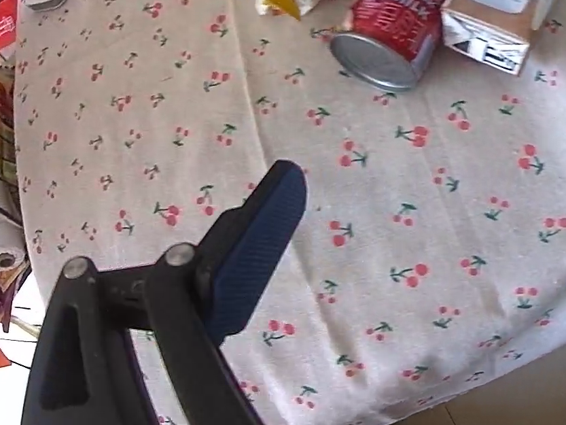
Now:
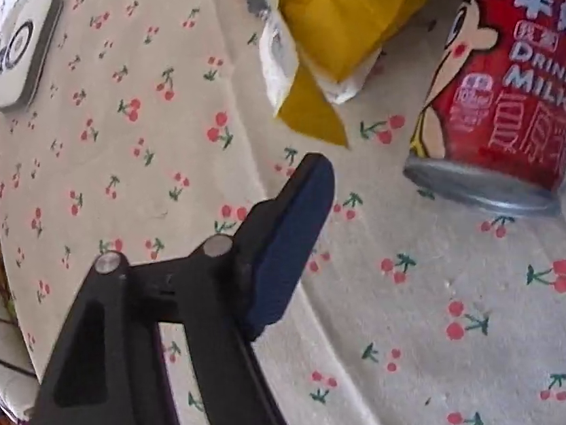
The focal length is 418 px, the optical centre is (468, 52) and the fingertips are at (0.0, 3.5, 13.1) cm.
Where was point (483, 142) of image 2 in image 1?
[371, 24]
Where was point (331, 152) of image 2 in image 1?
[290, 42]
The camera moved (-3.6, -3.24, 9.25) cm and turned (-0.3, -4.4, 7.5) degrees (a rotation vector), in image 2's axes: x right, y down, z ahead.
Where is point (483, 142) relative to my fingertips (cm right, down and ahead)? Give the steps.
In image 1: (371, 24)
Lens distortion: small
Without the rotation = (371, 24) rotated by (0.3, 4.4, -7.5) degrees = (401, 33)
Shift in y = 33 − 142 = -109 px
Pixels from centre = 33 − 52 = -19 px
Depth = (focal length × move down − pixels from centre × move ahead) ÷ shift = (418 × (-3.24) − (-19) × 9.25) ÷ (-109) = (-1354.32 − (-175.75)) ÷ (-109) = -1178.57 ÷ (-109) = 10.8 cm
Right of the camera = (x − centre x) × depth ÷ focal length = (483 − 468) × 10.8 ÷ 418 = 0.4 cm
Down from the camera = (y − centre y) × depth ÷ focal length = (142 − 52) × 10.8 ÷ 418 = 2.3 cm
Offset = (right, down, depth) − fingertips = (0.4, 2.3, 10.8) − (0.0, 3.5, 13.1) = (0.4, -1.2, -2.3) cm
Would the fingertips close on that exact spot? maybe
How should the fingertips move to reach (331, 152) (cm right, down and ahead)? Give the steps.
In image 1: (290, 42)
Lens distortion: large, but it has little effect on this depth
Without the rotation = (290, 42) rotated by (0.3, 4.4, -7.5) degrees = (327, 61)
Shift in y = 61 − 152 = -91 px
Pixels from centre = 61 − 52 = 9 px
Depth = (focal length × move down − pixels from centre × move ahead) ÷ shift = (418 × (-3.24) − 9 × 9.25) ÷ (-91) = (-1354.32 − 83.25) ÷ (-91) = -1437.57 ÷ (-91) = 15.8 cm
Right of the camera ≈ -5.4 cm
Down from the camera ≈ 4.0 cm
Offset = (right, down, depth) − fingertips = (-5.4, 4.0, 15.8) − (0.0, 3.5, 13.1) = (-5.4, 0.5, 2.7) cm
Would the fingertips close on that exact spot? no
